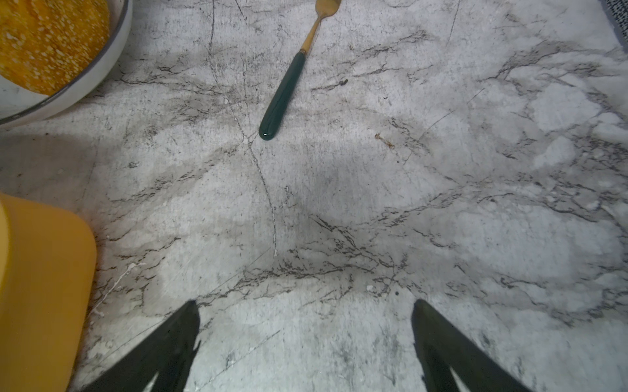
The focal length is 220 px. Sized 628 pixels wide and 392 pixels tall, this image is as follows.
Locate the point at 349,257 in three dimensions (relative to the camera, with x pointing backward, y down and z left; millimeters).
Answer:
(-168, 48, -33)

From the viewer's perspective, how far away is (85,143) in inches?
7.72

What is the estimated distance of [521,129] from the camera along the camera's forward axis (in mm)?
189

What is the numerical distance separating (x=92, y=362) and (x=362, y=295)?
197 mm

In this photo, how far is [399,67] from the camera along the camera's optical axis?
0.208 metres

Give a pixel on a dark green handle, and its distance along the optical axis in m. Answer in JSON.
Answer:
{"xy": [283, 99], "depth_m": 0.191}

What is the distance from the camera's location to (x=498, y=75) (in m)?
0.203

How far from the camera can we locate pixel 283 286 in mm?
164

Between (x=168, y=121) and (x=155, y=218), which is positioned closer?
(x=155, y=218)

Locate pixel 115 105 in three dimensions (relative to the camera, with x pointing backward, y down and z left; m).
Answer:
(-0.205, -0.074, 0.178)

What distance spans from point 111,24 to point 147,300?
0.240m

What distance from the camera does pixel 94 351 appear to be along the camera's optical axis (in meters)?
0.157

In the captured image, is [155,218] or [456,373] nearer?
[456,373]

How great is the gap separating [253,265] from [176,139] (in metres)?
0.124

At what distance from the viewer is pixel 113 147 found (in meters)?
0.195

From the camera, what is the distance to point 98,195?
0.606ft

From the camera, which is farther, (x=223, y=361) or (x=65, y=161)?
(x=65, y=161)

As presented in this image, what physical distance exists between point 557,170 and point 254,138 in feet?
0.832
